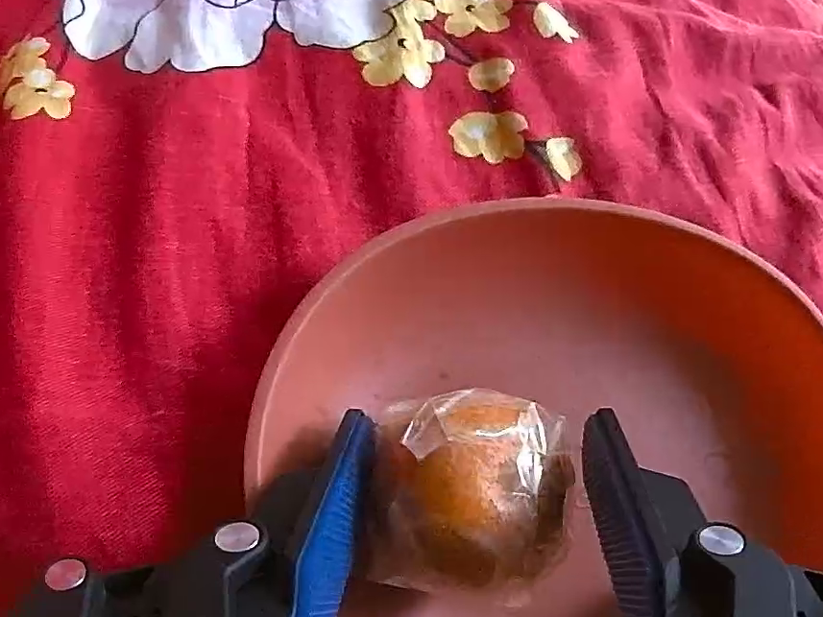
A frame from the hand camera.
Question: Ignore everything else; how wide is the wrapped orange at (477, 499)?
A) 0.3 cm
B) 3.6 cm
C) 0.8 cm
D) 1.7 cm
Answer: B)

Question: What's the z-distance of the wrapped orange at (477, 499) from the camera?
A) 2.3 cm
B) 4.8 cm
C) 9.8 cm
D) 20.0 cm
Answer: C)

